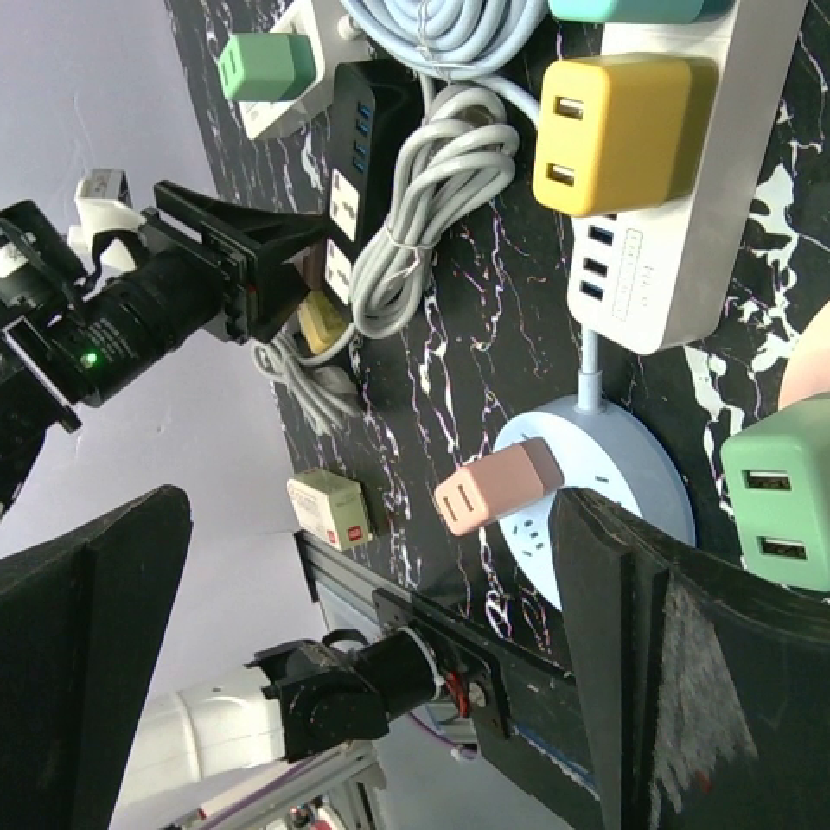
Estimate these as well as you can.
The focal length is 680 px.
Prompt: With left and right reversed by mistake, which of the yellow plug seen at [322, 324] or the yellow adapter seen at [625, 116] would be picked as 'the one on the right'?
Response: the yellow plug

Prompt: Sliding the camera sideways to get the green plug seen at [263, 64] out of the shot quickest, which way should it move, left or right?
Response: right

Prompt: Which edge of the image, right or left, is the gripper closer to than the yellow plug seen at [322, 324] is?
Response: right

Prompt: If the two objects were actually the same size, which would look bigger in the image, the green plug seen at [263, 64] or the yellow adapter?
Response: the yellow adapter

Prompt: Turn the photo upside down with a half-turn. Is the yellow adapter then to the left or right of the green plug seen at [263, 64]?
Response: left

